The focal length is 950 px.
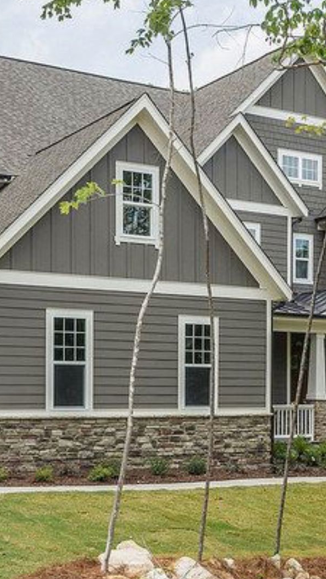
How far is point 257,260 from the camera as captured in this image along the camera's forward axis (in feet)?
58.9

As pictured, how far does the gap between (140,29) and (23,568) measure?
551 cm

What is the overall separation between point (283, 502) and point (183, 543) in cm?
173

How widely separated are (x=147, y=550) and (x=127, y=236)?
318 inches

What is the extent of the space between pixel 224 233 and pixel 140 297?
2040 mm

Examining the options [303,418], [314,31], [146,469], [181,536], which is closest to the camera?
[314,31]

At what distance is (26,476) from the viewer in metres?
15.3

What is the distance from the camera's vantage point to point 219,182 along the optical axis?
2234 centimetres

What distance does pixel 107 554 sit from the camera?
8461 mm

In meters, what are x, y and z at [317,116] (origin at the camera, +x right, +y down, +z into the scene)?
(4.09, -4.59, 24.93)

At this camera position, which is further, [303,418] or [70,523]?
[303,418]

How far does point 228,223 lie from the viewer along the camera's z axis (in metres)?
17.6

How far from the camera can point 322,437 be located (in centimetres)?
2086

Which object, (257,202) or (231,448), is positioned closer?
(231,448)

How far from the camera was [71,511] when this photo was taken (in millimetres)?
12358

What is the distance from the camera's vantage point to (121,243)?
16899 millimetres

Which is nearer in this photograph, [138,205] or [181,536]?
[181,536]

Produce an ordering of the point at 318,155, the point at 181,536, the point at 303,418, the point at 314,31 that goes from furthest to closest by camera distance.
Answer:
the point at 318,155, the point at 303,418, the point at 181,536, the point at 314,31

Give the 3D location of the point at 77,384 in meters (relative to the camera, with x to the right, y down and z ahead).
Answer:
(-1.48, 1.65, 16.42)

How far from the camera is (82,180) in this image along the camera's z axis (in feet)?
53.6

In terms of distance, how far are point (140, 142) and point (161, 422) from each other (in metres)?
5.06

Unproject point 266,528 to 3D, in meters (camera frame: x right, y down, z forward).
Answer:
(1.38, 3.19, 12.69)

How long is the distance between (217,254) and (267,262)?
3.26ft
